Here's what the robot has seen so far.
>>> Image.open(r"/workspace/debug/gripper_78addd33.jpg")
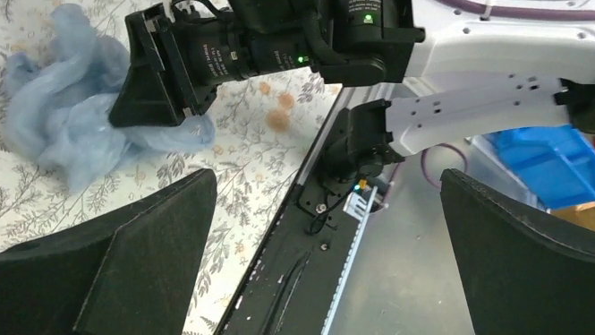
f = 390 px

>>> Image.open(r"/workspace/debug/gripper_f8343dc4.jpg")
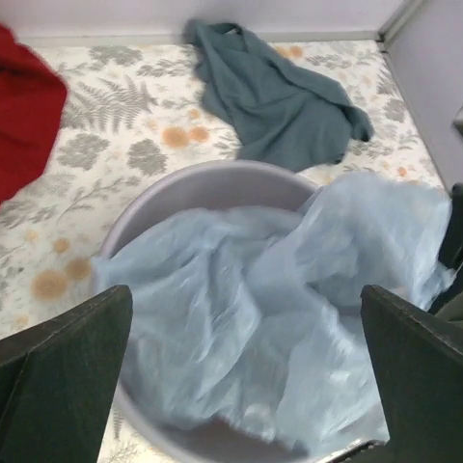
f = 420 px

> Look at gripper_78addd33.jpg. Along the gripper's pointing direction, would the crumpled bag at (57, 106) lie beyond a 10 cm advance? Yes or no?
Yes
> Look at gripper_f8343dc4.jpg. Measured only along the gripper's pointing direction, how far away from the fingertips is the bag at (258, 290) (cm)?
6.6 cm
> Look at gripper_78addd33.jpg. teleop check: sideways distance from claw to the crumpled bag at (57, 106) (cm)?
Left 26.8 cm
